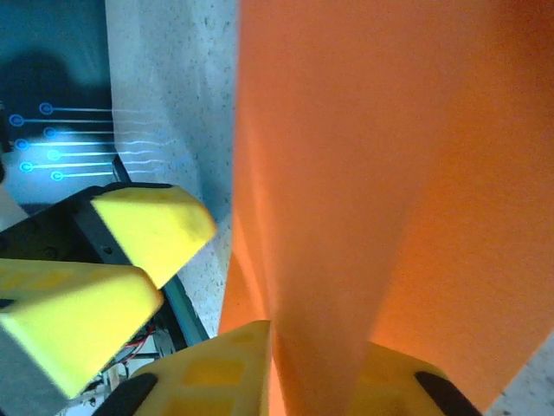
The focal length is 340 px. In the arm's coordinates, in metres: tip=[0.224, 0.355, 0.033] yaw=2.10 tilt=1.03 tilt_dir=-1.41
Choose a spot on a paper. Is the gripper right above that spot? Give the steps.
Paper: pixel (389, 130)
Going straight down, the gripper lands at: (351, 314)
Gap right in the picture ~ 0.014 m
Gap up in the picture ~ 0.056 m
Picture right, in the arm's axes = (cos(yaw), sin(yaw)) = (cos(2.10), sin(2.10)) = (-0.505, 0.863)
Picture up, in the arm's axes = (-sin(yaw), cos(yaw)) = (-0.863, -0.505)
Move = gap right * picture right + gap up * picture up = 0.014 * (-0.505, 0.863) + 0.056 * (-0.863, -0.505) = (-0.055, -0.016) m
New position = tip + move = (0.224, 0.355) + (-0.055, -0.016) = (0.169, 0.339) m
Distance to move = sqrt((-0.055)**2 + (-0.016)**2) = 0.057 m
Lined up (within 0.02 m)? 0.057 >= 0.02, so no
